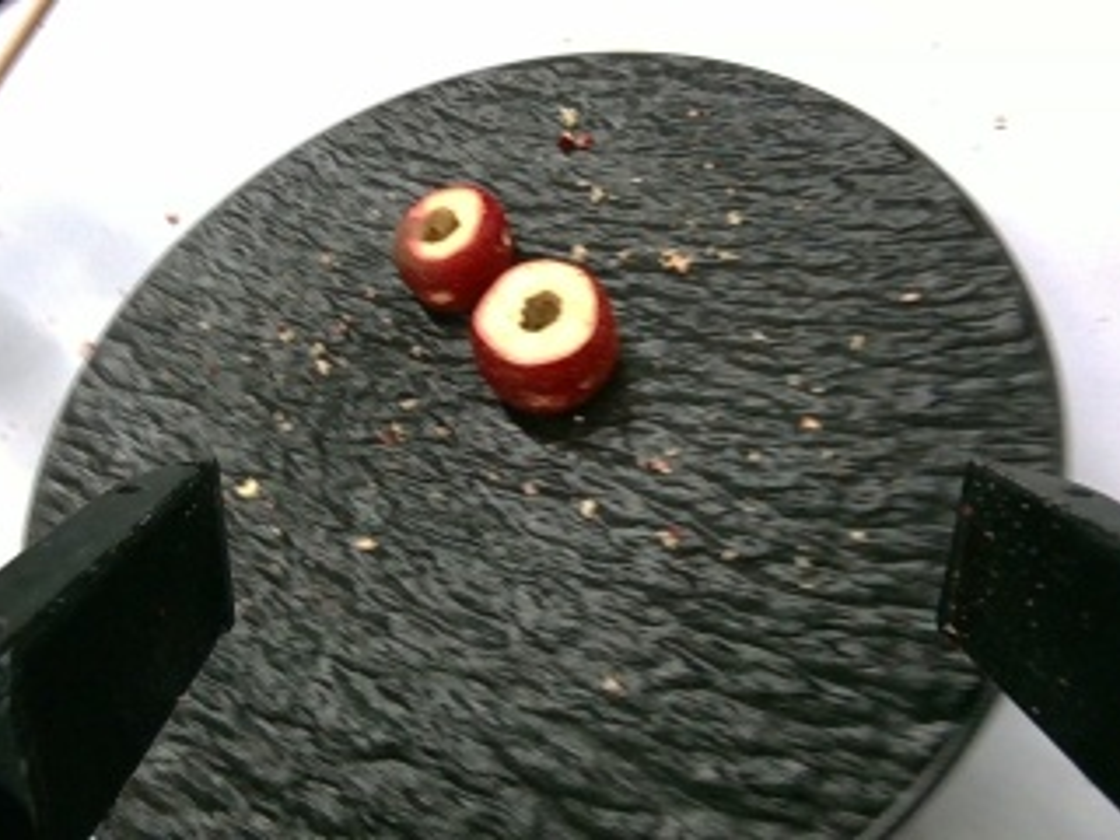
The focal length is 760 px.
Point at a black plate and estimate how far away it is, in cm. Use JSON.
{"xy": [659, 670], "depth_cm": 12.7}
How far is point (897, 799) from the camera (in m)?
0.100
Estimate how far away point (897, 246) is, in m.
0.151
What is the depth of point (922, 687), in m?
0.108
